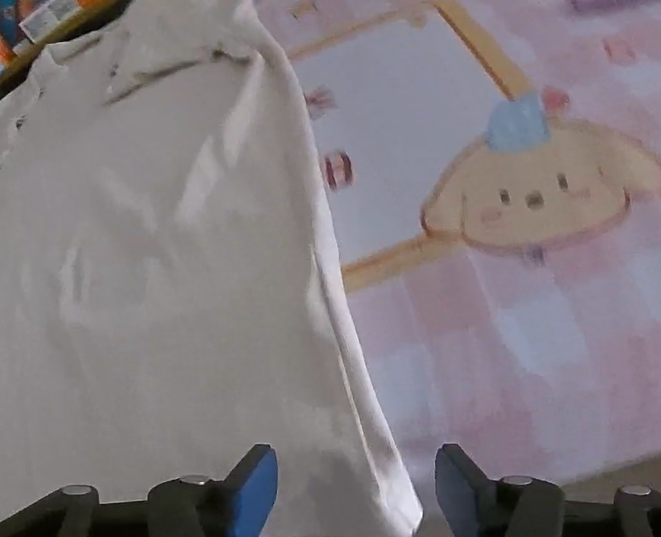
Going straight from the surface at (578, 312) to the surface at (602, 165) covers 2.8 inches.
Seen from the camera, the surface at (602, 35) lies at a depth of 9.7 inches.
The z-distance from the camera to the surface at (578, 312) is 6.7 inches.
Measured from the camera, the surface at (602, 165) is 7.9 inches away.
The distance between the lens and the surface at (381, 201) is 9.2 inches.
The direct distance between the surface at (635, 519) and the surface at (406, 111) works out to 9.0 inches.
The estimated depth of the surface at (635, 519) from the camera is 2.7 inches.
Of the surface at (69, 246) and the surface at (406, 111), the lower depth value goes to the surface at (406, 111).
